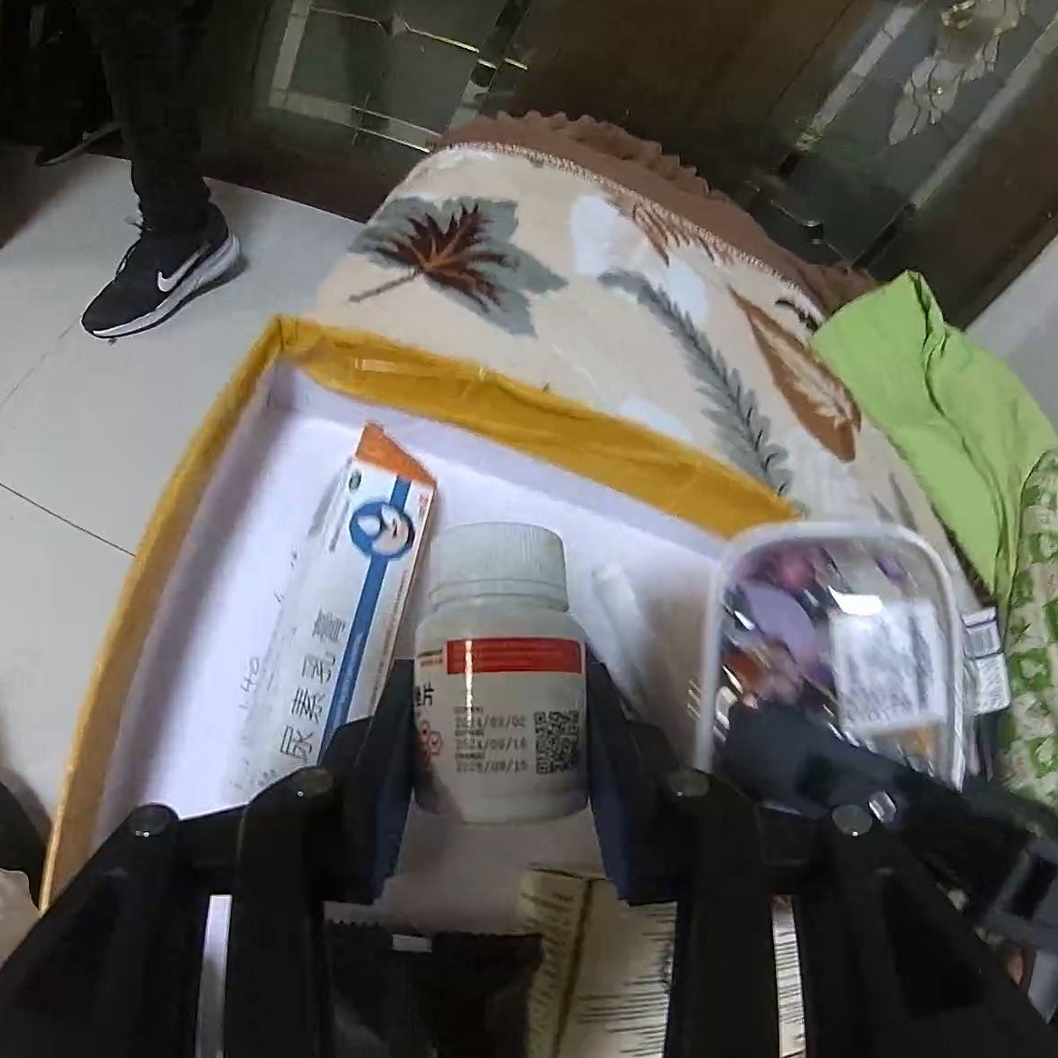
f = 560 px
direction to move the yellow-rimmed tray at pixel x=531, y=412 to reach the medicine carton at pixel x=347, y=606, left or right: left
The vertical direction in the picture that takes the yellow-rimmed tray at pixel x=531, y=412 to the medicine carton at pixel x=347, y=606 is down.
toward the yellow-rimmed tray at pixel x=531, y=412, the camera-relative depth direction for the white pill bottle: farther
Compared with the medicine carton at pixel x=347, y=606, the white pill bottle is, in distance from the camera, closer.
